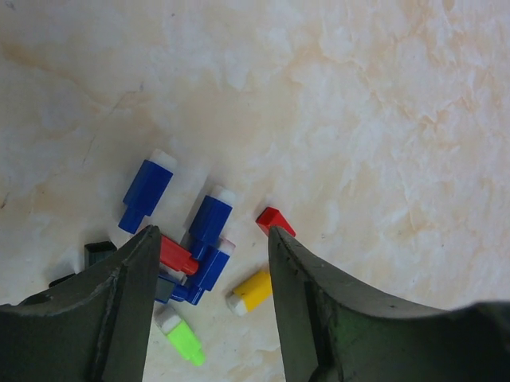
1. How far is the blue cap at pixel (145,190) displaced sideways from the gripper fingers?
left: 1.3 in
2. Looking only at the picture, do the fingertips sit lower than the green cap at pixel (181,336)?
no
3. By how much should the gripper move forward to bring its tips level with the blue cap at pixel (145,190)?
approximately 0.9 in
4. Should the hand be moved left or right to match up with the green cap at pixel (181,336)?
left
